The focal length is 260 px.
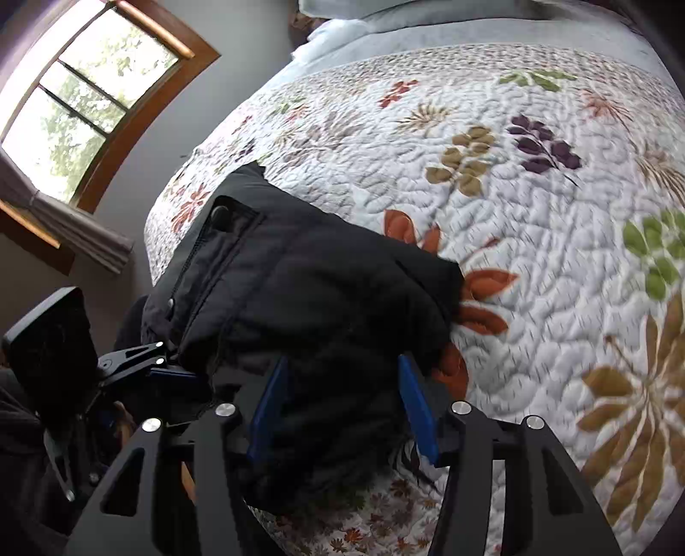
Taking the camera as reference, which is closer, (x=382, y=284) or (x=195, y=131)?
(x=382, y=284)

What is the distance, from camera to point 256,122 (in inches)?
24.76

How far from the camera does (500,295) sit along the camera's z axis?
0.133 metres

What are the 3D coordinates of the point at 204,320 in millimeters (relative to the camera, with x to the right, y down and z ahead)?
(-85, 17, 148)

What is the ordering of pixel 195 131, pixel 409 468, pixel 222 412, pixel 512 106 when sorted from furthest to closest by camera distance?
1. pixel 195 131
2. pixel 512 106
3. pixel 409 468
4. pixel 222 412

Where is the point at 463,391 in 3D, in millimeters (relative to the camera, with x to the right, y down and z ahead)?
(66, 54, 124)

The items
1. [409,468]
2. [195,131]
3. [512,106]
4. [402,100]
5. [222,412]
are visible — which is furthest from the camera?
[195,131]

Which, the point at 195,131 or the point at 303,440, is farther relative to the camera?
the point at 195,131

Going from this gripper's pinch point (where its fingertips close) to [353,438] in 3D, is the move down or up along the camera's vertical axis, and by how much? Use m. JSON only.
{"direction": "down", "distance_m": 0.045}

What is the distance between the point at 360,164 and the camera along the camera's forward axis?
0.881ft

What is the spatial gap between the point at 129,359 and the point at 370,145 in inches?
13.41

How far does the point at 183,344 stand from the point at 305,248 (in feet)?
0.349

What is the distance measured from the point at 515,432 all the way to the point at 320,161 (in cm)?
36.2

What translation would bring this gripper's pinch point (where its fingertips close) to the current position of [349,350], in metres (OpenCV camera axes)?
(0.003, -0.007, 0.003)

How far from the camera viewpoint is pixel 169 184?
84.3 cm

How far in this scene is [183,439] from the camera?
63mm

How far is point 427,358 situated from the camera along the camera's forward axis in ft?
0.450

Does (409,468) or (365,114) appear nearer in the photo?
(409,468)

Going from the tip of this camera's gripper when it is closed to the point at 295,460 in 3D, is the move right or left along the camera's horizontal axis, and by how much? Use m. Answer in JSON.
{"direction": "left", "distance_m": 0.027}

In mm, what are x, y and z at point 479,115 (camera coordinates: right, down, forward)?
(145, -185, 201)

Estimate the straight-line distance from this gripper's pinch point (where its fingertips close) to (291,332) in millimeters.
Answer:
31

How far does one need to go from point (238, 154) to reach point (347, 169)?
17.18 inches

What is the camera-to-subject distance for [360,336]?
13.4 cm

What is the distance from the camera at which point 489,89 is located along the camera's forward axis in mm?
212

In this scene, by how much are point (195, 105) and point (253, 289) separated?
5.740ft

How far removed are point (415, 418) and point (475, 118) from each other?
0.905 ft

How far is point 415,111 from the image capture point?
269 millimetres
